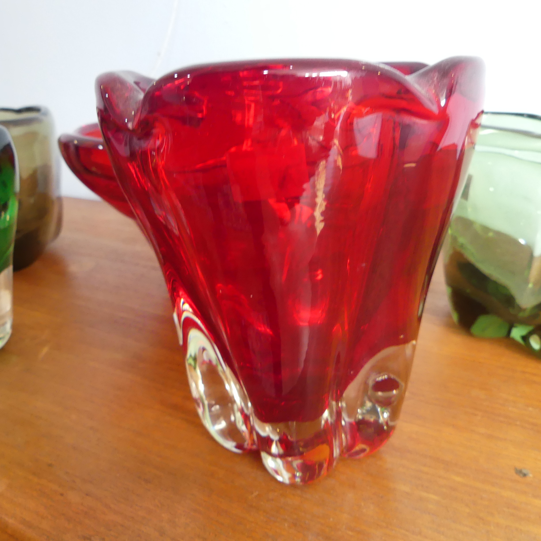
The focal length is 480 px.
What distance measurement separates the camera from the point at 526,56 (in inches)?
12.2

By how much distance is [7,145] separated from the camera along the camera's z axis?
0.23m

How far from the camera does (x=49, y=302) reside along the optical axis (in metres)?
0.31

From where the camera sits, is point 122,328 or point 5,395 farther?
point 122,328

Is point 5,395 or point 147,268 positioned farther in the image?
point 147,268

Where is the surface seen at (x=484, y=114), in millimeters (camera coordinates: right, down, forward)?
(102, -75, 227)

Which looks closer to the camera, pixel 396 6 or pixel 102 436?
pixel 102 436

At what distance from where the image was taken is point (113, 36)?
1.39 feet

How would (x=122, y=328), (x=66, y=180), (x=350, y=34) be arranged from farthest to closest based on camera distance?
1. (x=66, y=180)
2. (x=350, y=34)
3. (x=122, y=328)

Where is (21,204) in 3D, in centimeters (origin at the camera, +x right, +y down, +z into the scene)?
(-17, -5, 33)

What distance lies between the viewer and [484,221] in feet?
0.79

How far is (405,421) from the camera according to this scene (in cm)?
20

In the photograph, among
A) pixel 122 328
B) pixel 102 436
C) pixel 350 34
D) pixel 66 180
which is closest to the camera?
pixel 102 436

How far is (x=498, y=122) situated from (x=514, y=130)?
1cm

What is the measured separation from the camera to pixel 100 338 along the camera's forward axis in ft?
0.88

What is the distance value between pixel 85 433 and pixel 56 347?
8 cm

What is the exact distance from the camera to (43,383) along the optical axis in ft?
0.77

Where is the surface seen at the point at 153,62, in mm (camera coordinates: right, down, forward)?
(-102, -180, 412)

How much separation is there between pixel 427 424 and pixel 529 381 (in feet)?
0.21

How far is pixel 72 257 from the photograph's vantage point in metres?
0.37

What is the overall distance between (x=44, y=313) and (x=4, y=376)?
6 centimetres

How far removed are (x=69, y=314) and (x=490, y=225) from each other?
0.81ft
